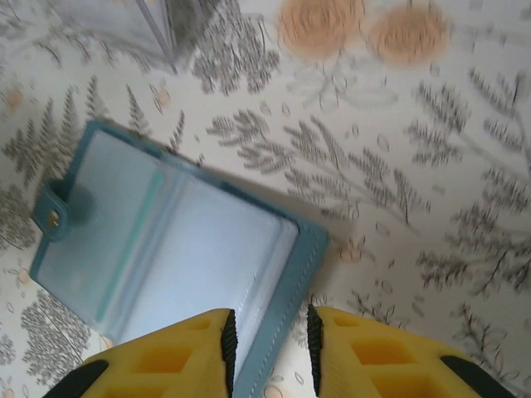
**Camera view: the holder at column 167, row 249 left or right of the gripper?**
left

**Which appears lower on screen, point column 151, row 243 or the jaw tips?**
the jaw tips

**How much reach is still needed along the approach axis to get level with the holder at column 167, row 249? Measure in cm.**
6.1

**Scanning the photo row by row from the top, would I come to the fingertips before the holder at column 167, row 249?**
no

